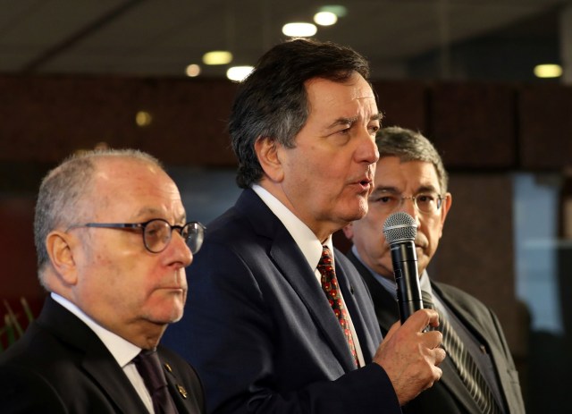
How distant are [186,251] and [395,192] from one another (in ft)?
3.99

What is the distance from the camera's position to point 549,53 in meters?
6.43

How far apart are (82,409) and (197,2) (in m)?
4.39

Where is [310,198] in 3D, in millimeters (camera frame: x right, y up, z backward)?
(61, 20, -2484)

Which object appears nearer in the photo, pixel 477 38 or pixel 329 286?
pixel 329 286

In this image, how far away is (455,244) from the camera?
621cm

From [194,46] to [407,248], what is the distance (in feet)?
12.2

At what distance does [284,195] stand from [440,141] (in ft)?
12.2

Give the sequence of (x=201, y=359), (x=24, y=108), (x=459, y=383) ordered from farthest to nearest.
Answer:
(x=24, y=108) → (x=459, y=383) → (x=201, y=359)

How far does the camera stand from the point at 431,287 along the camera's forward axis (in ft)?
10.4

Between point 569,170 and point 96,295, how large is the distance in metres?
5.04

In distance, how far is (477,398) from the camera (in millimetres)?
2850

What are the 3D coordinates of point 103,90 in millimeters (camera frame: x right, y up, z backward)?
(-1031, 655, -5629)

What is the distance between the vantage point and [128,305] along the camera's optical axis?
1.85m

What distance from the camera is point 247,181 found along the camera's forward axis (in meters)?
2.63

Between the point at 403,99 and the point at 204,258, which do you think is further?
the point at 403,99

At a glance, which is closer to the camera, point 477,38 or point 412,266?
point 412,266

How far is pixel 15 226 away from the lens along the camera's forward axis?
5.30 meters

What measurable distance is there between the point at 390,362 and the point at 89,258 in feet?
2.46

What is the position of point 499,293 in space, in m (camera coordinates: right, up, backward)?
(1.34, -0.54, -6.27)

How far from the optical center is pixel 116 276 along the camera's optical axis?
1.84 metres

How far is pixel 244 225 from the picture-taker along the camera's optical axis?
2.47 metres

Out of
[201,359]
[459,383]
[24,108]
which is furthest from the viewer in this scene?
[24,108]
